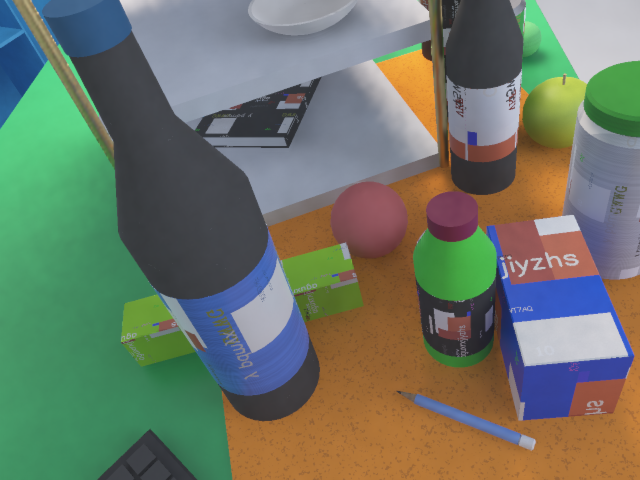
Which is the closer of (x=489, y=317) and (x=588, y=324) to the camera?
(x=588, y=324)

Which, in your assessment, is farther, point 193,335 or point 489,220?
point 489,220

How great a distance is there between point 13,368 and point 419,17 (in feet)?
1.52

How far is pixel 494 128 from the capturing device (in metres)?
0.47

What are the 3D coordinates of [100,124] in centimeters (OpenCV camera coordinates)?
(-17.0, -9.0, 43.7)

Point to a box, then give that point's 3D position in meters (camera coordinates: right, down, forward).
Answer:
(556,322), at (0.143, 0.050, 0.341)

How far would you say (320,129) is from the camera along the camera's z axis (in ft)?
2.04

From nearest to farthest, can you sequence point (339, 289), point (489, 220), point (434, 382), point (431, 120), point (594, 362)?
point (594, 362) < point (434, 382) < point (339, 289) < point (489, 220) < point (431, 120)

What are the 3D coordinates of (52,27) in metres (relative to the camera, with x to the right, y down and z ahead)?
(-0.106, -0.085, 0.224)

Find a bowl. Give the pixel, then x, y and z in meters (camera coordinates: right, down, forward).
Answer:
(298,14), at (-0.019, -0.202, 0.504)

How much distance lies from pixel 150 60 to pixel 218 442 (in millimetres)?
336

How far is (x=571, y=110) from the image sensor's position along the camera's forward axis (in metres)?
0.50

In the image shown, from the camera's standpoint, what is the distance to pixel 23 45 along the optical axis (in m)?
1.59

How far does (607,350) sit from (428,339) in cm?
12.3

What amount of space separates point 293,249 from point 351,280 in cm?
10.3

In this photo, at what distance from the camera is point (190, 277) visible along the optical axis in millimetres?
295

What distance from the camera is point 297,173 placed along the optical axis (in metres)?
0.58

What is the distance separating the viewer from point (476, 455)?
0.37 meters

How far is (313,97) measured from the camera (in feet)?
2.20
